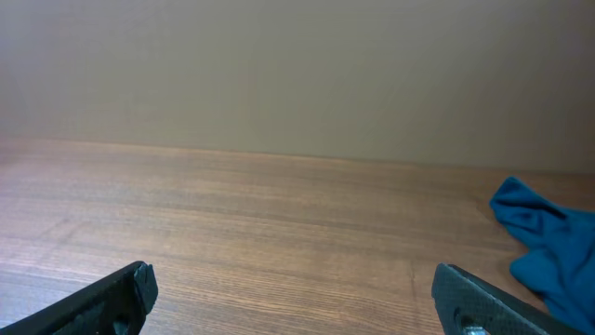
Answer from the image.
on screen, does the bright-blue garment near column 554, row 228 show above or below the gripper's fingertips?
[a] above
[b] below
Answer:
a
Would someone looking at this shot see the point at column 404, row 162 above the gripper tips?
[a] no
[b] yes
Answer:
b
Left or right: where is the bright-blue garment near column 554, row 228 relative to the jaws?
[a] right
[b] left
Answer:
a
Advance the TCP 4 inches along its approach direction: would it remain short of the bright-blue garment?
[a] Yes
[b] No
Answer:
a
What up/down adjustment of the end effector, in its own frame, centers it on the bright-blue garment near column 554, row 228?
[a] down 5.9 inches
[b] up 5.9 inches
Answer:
a
